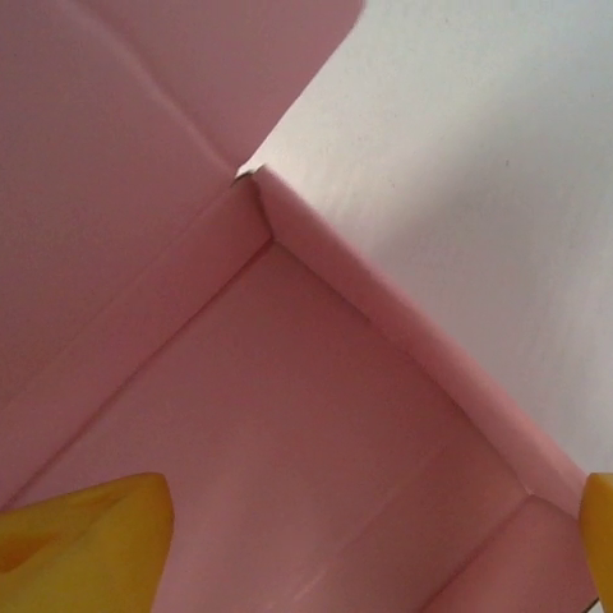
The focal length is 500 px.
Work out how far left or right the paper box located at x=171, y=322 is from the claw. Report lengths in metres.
0.053 left
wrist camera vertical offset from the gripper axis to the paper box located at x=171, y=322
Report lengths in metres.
0.014 up
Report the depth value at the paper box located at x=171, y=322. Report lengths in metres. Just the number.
0.126
